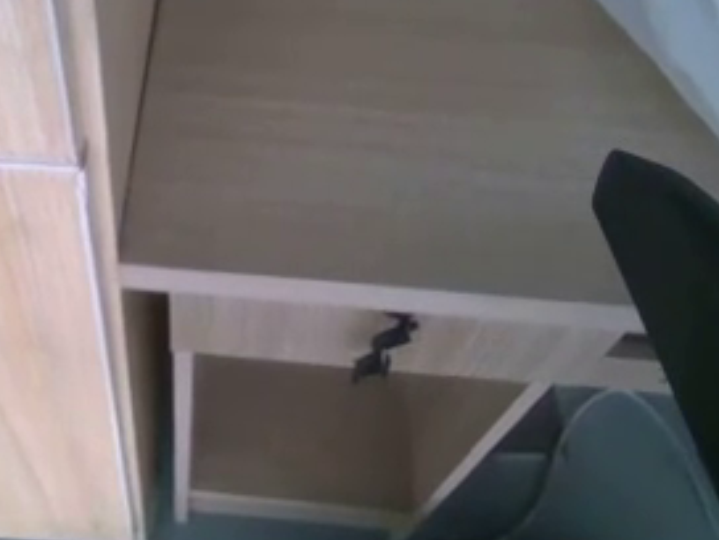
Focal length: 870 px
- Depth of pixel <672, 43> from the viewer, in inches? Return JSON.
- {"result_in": 22.4}
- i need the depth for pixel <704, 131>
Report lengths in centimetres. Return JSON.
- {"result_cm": 59.6}
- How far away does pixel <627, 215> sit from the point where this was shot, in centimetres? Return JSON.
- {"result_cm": 13.4}
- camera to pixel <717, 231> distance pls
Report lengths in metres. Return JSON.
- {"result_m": 0.117}
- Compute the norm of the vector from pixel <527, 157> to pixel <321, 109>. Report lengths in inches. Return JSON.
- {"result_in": 5.0}
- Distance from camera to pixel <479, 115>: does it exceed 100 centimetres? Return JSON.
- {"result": false}
